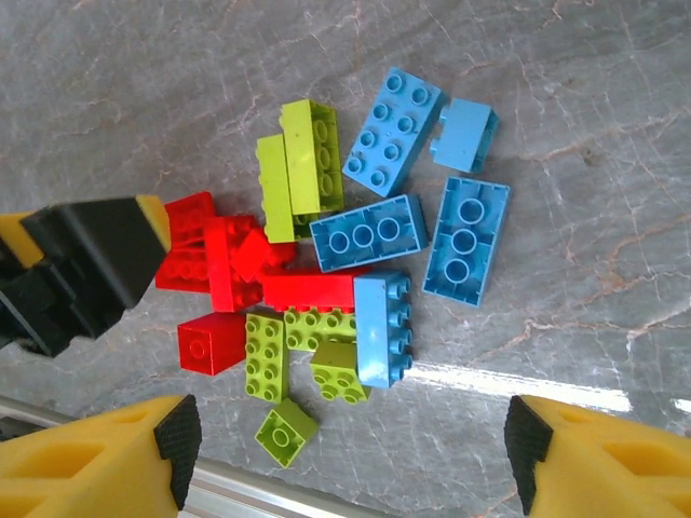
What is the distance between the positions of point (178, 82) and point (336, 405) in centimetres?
26.4

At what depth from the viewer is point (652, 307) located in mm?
204

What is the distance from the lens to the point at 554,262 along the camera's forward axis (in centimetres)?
22.1

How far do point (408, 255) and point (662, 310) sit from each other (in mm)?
130

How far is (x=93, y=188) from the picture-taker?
0.376 metres

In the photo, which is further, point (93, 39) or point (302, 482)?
point (93, 39)

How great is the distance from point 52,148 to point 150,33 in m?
0.163

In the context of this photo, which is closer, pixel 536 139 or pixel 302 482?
pixel 536 139

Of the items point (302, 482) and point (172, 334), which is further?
point (172, 334)

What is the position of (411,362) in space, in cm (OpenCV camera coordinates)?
(3.9, 6.7, 26.3)

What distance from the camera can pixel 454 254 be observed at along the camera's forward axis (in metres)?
0.229

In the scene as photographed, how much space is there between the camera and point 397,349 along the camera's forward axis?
0.236 meters

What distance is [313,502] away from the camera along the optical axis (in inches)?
12.37

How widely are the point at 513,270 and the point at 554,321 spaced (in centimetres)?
3.4

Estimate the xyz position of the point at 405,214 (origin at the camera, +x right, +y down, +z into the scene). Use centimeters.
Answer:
(3.1, -2.3, 23.9)

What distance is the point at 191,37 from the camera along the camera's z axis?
12.01 inches

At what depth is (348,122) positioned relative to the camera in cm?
26.1

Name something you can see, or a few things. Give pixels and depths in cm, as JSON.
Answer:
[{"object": "small lime brick", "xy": [286, 433], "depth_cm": 28.8}]
